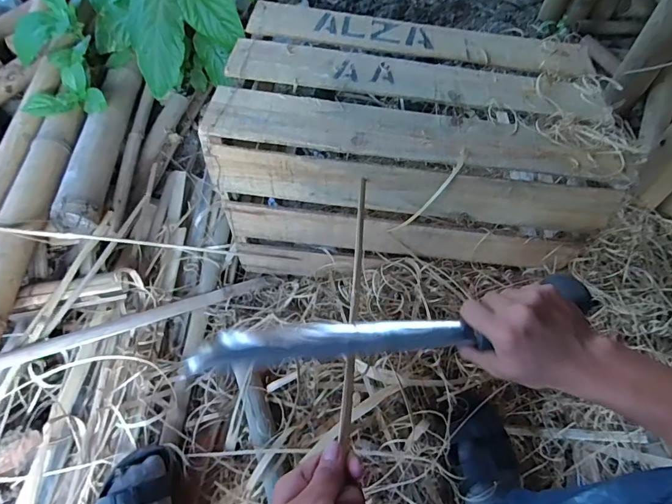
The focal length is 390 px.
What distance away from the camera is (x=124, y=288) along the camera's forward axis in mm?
745

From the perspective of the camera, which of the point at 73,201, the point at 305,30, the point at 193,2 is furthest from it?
the point at 193,2

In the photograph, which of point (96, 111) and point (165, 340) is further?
point (96, 111)

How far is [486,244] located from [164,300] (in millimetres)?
594

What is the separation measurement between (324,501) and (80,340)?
59.7cm

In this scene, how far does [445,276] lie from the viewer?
682 mm

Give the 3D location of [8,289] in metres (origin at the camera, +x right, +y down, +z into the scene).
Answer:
(-0.538, 0.061, 0.673)

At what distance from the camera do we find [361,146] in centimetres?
51.9

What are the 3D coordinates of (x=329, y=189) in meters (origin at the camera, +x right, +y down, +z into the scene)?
(-0.009, -0.092, 0.573)

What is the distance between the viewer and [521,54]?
655 mm

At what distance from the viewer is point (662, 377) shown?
29.8cm

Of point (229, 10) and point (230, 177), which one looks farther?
point (229, 10)

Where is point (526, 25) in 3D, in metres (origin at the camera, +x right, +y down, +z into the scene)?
(0.686, -0.815, 1.373)

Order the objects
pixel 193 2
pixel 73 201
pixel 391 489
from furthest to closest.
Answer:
1. pixel 193 2
2. pixel 73 201
3. pixel 391 489

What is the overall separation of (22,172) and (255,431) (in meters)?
0.67

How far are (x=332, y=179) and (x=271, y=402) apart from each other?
38.8 cm

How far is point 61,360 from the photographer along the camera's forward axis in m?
0.76

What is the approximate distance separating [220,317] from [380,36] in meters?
0.58

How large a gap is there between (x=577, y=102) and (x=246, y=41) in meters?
0.53

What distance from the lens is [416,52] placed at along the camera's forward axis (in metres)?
0.65

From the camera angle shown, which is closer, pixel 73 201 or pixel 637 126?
pixel 73 201

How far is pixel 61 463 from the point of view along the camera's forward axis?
0.65 meters

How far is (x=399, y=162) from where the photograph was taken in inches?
20.39
